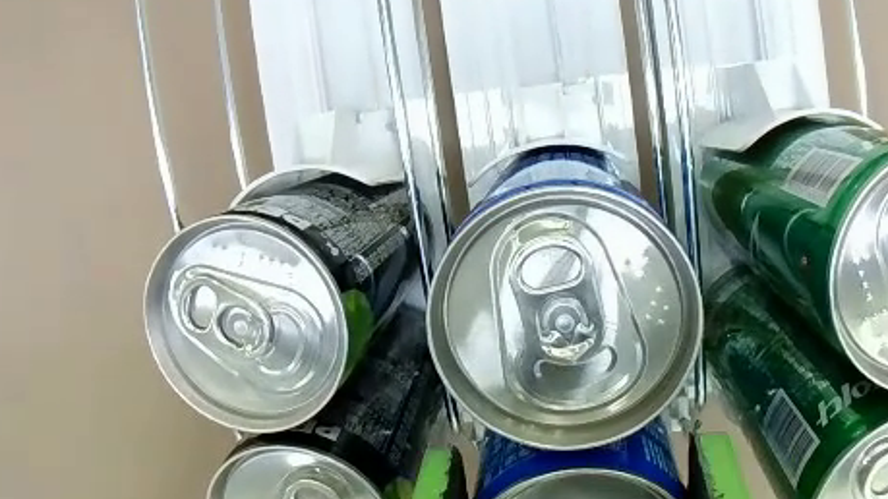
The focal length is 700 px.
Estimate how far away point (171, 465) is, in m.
0.308
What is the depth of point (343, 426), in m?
0.171
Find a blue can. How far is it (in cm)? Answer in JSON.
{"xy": [509, 463], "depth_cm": 14.4}
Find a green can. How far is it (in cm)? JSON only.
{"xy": [879, 465], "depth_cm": 13.3}
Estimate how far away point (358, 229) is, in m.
0.176
